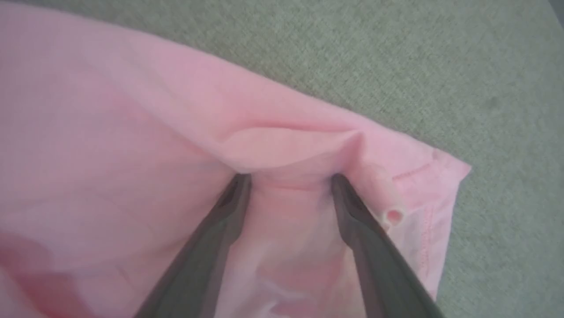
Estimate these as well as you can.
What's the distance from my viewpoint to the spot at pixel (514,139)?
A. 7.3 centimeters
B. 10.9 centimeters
B. 10.9 centimeters
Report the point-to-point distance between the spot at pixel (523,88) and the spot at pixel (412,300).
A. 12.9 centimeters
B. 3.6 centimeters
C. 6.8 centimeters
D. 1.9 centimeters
A. 12.9 centimeters
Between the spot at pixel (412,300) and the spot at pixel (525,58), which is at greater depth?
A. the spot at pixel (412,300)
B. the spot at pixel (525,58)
B. the spot at pixel (525,58)
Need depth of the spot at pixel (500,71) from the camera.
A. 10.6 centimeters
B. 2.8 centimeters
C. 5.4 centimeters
A. 10.6 centimeters
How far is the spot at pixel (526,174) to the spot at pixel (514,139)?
2.2 centimeters
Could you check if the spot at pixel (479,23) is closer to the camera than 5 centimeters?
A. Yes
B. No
B. No
